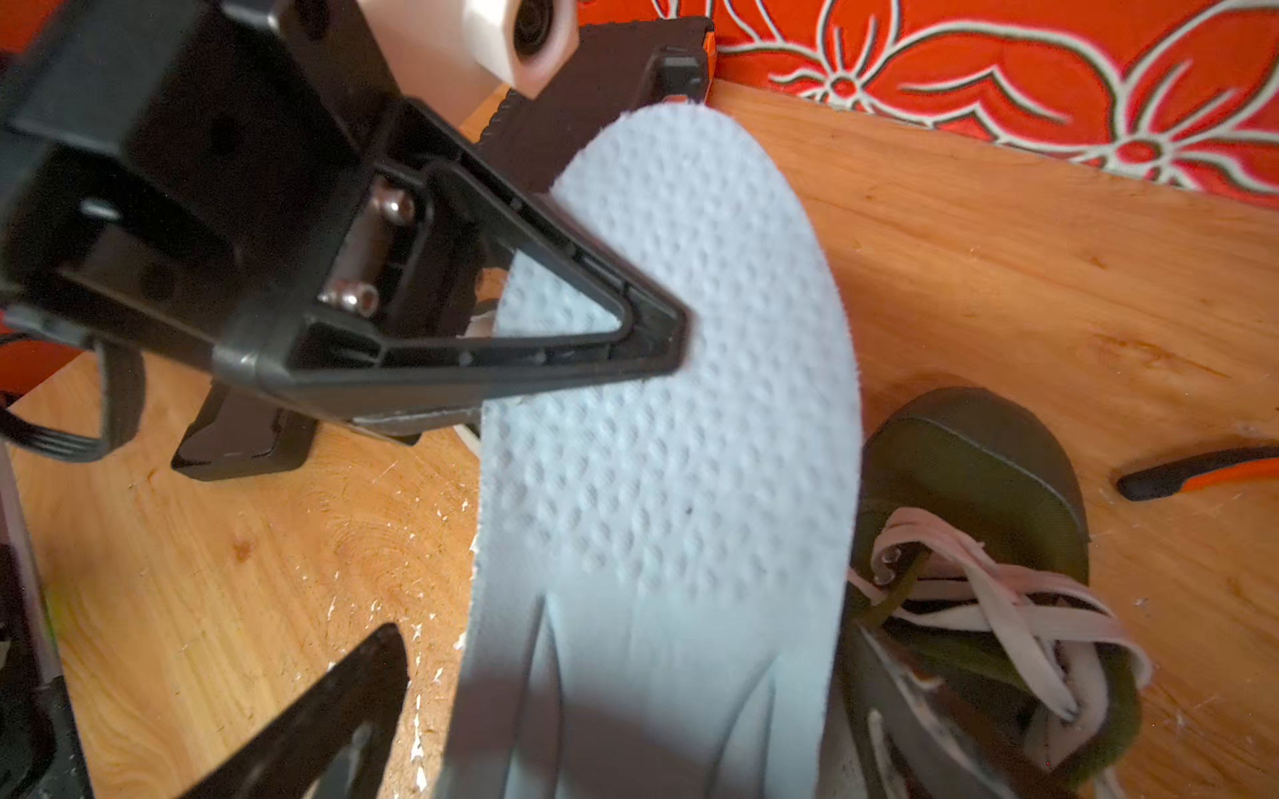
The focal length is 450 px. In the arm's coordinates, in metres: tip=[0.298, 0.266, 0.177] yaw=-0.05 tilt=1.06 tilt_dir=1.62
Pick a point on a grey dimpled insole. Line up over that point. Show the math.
Grey dimpled insole: at (668, 495)
Going straight down, the gripper lands at: (628, 645)
Error right in the picture ≈ 0.011 m
Error up in the picture ≈ 0.024 m
Picture right, in the arm's axes = (cos(yaw), sin(yaw)) = (cos(-0.05), sin(-0.05)) = (0.999, -0.050)
Picture up, in the arm's axes = (-sin(yaw), cos(yaw)) = (0.050, 0.999)
Move = error right × picture right + error up × picture up = 0.011 × (0.999, -0.050) + 0.024 × (0.050, 0.999) = (0.012, 0.023) m
New position = tip + move = (0.298, 0.266) + (0.012, 0.023) = (0.310, 0.289) m
Length of the move = √(0.012² + 0.023²) = 0.026 m
Lined up to begin with (within 0.02 m)? 0.026 ≥ 0.02, so no
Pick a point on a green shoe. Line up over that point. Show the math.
Green shoe: at (992, 647)
Going straight down, the gripper lands at: (628, 645)
Error right in the picture ≈ 0.109 m
Error up in the picture ≈ 0.006 m
Picture right, in the arm's axes = (cos(yaw), sin(yaw)) = (cos(-0.05), sin(-0.05)) = (0.999, -0.050)
Picture up, in the arm's axes = (-sin(yaw), cos(yaw)) = (0.050, 0.999)
Move = error right × picture right + error up × picture up = 0.109 × (0.999, -0.050) + 0.006 × (0.050, 0.999) = (0.109, 0.001) m
New position = tip + move = (0.298, 0.266) + (0.109, 0.001) = (0.407, 0.267) m
Length of the move = √(0.109² + 0.001²) = 0.109 m
Lined up to begin with (within 0.02 m)? 0.109 ≥ 0.02, so no
